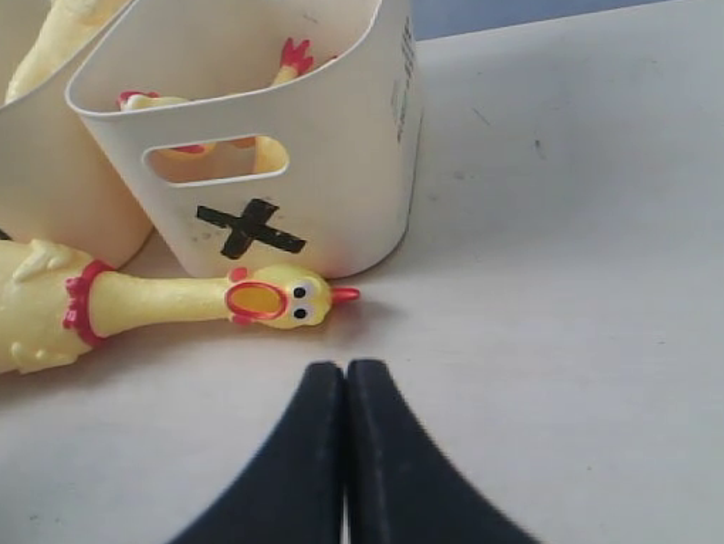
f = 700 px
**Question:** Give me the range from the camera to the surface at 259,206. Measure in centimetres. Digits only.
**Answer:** 38.1

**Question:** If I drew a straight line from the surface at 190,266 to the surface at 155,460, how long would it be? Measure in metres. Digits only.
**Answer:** 0.122

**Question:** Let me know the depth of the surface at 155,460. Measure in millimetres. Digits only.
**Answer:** 367

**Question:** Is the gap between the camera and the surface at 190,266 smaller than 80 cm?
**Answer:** Yes.

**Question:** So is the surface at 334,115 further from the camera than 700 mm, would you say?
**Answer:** No.

